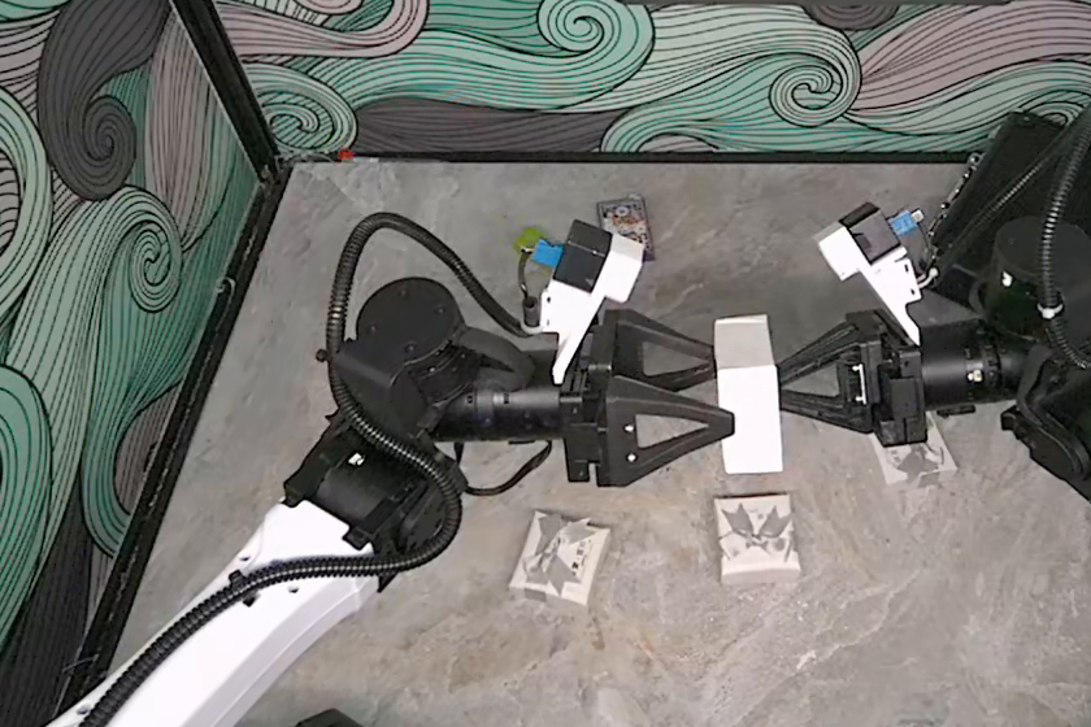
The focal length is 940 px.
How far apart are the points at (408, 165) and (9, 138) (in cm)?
48.2
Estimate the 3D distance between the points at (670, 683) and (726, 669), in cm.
5.1
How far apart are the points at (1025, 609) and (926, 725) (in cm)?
14.5
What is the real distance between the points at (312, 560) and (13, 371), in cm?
50.2
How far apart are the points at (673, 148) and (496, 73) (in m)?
0.253
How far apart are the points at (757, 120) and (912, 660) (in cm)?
66.7
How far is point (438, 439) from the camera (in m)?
0.552
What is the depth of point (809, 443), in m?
0.977
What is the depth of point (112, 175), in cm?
95.3
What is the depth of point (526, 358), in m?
0.589
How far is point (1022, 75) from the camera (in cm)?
118.4
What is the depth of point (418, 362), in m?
0.510
